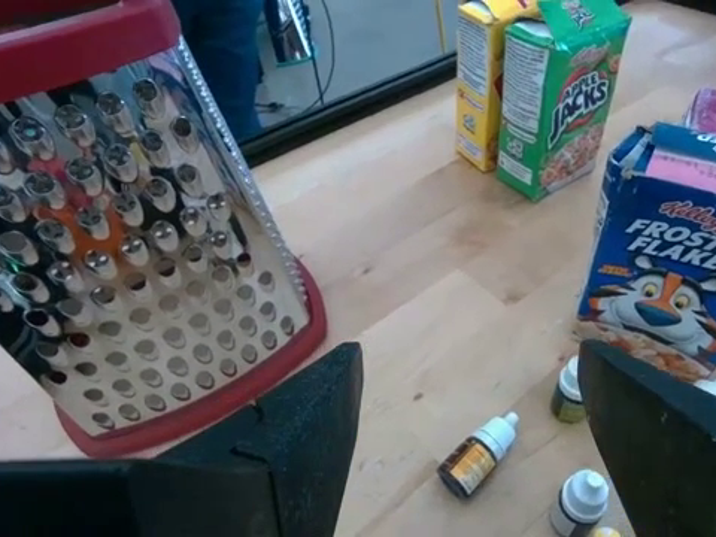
**which way to slide the grater so it lines up with the gripper, left or right in the photo?**
right

**Compared with the small bottle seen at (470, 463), is the gripper farther left?**
yes

**The small bottle remains still. In the picture, must the grater travel down or up to get to it?**
down

